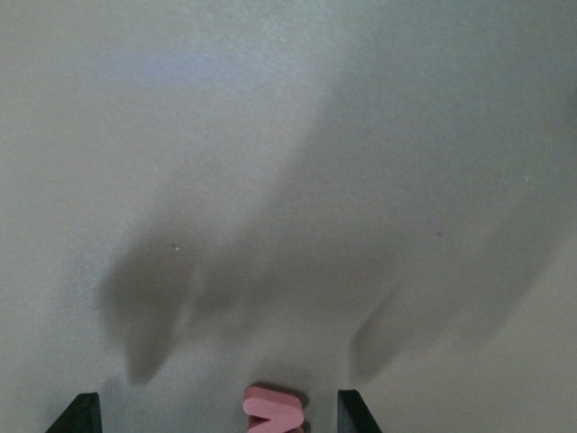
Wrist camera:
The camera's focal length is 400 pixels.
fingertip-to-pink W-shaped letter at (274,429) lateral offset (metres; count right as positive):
0.022
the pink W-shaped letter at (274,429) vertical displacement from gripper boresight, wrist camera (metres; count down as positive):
0.012
